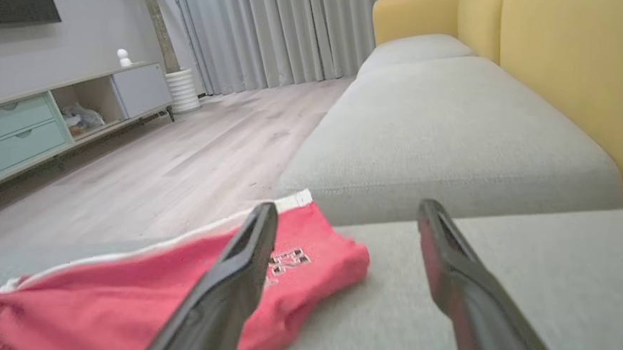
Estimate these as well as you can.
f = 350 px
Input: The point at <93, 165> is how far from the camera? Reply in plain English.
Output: Around 228 cm.
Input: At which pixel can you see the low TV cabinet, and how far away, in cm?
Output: <24, 120>, 194 cm
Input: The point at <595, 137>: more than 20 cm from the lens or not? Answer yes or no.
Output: yes
